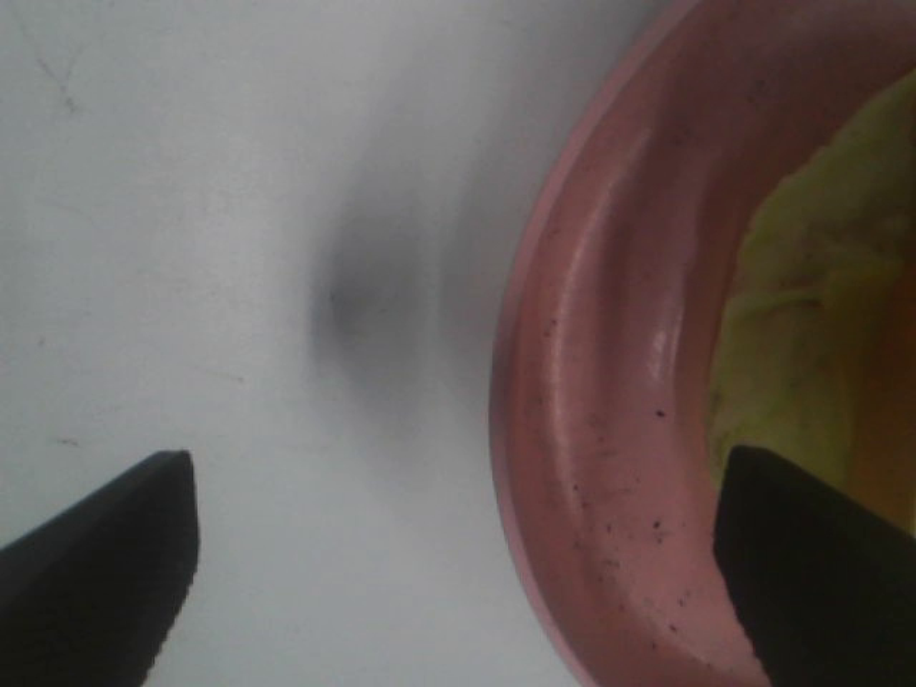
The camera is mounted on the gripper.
Input: Is the plate located at x=601, y=428 or the sandwich located at x=816, y=286 nearer my end effector?
Output: the plate
